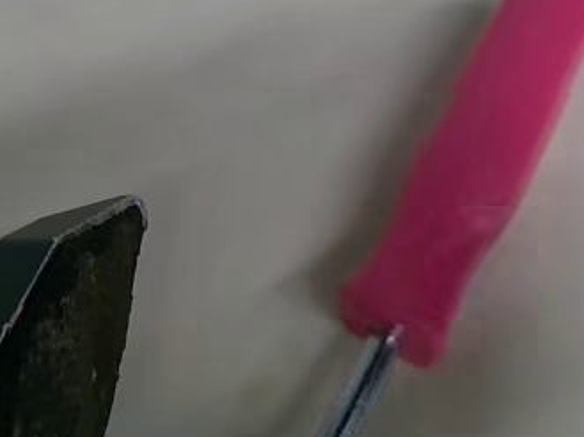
Looking at this photo, what's the depth of the pink-handled screwdriver located at (474, 162)? Measure in centimeters.
12.1 cm
How far is the surface at (439, 219) from where the picture was taken? Measure in centimeters.
11.7 cm
What's the distance to the surface at (75, 434) from the camera position? Measure in centimeters.
7.4 cm
Report the depth value at the surface at (547, 127). Measure in centimeters.
12.9 cm
Is the surface at (281, 270) less than 10 cm out from the lens?
No
